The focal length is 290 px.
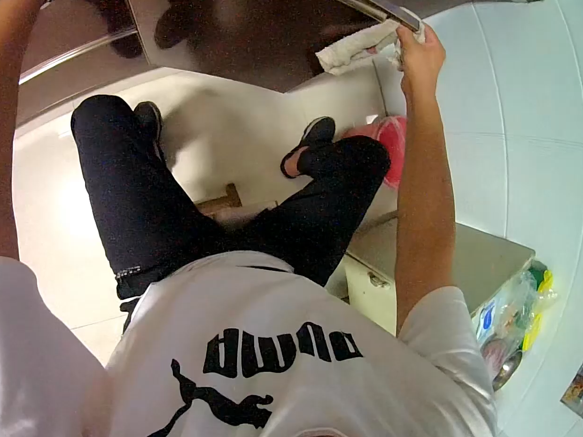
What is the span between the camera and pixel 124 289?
42.8 cm

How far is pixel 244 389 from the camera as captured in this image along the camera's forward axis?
21.5cm

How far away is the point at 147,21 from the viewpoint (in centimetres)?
76.4

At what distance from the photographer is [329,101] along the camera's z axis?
108.4cm

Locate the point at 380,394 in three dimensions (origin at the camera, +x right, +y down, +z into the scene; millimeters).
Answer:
(81, 148, 205)

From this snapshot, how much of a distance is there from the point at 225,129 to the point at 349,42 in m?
0.668

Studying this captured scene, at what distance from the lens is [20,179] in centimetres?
90.5

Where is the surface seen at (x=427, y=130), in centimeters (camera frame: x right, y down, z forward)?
(19.6, -12.4, 36.4)

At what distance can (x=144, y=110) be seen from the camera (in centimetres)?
81.6

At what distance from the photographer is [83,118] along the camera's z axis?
384 mm

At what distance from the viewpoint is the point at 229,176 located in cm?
100.0

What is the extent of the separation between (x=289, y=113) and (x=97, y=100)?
76.2 centimetres

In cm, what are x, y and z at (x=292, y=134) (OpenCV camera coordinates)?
(0.7, -31.9, 106.2)

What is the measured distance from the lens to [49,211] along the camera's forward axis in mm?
920
